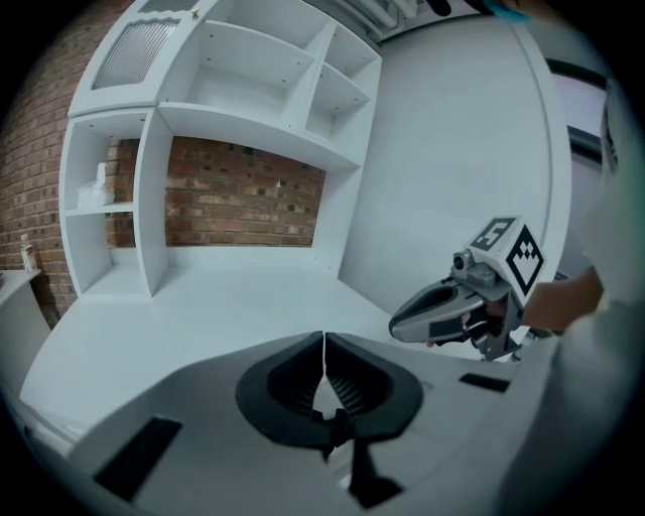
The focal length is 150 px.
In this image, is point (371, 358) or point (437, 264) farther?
point (437, 264)

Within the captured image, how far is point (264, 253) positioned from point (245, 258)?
94mm

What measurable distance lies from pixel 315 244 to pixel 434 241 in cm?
62.0

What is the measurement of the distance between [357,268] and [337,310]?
58.0cm

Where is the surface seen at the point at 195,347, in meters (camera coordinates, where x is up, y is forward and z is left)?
(-0.187, 0.234, 0.265)

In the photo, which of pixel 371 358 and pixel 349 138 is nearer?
pixel 371 358

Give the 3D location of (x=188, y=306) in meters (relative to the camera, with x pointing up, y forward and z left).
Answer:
(-0.136, 0.328, 0.366)

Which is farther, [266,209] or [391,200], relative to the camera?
[391,200]

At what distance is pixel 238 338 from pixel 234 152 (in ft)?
2.37

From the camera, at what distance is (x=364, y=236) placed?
97.5 centimetres

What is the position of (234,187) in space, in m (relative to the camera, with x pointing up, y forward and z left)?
(0.316, 0.602, 0.401)

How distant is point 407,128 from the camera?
68.0 cm

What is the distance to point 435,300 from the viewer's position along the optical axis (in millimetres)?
176

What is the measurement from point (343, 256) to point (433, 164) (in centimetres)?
81.3

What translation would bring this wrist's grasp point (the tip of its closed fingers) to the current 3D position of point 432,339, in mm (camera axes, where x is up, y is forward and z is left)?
(-33, 19, -108)

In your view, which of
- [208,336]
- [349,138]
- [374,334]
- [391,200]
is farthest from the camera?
[391,200]

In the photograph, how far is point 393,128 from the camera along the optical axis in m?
0.75

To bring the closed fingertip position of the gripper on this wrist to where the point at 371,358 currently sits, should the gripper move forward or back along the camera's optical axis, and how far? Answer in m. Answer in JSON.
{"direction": "back", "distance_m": 0.044}

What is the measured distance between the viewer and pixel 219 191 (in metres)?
0.57

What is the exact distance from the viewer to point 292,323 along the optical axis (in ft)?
1.28

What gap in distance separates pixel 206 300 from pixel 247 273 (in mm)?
226

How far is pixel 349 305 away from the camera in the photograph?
0.53 meters

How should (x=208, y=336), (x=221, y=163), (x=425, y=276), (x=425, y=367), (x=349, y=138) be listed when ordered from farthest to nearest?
(x=425, y=276)
(x=349, y=138)
(x=221, y=163)
(x=208, y=336)
(x=425, y=367)

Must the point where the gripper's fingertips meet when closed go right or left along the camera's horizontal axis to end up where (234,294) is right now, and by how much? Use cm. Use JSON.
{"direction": "left", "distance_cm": 28.8}

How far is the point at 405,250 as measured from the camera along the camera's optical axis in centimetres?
76.6

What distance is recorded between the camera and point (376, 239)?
90.6 centimetres

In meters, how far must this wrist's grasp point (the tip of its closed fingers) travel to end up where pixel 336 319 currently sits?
0.36
